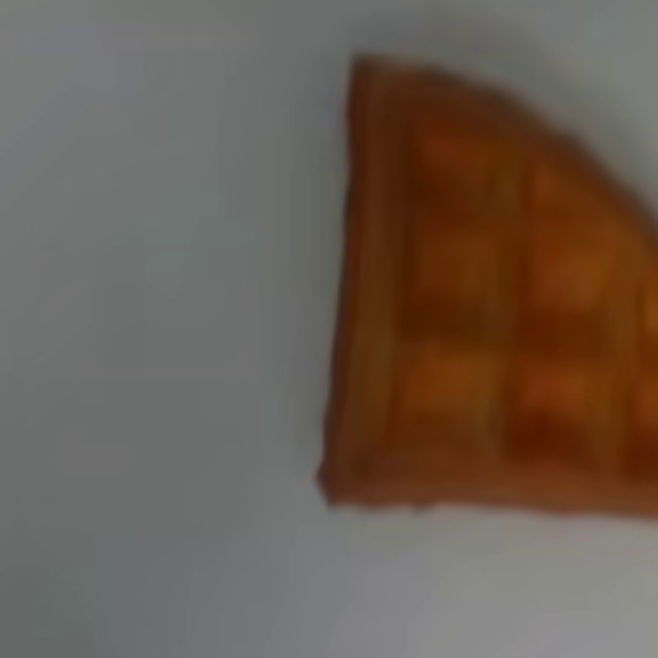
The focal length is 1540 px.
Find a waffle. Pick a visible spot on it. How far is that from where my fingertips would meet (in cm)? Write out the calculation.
Where the fingertips would meet: pixel (459, 562), depth ≈ 12.0 cm
Waffle: pixel (532, 359), depth ≈ 27.5 cm
Forward = object depth − fingertip depth = 27.5 − 12.0 = 15.5 cm
Right of the fingertips ≈ 1.6 cm
Down from the fingertips ≈ 0.3 cm
Distance = √(forward² + right² + down²) = √(15.5² + 1.6² + 0.3²) = 15.6 cm
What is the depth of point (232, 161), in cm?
29.8
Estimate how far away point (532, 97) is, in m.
0.30
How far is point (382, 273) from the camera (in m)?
0.28
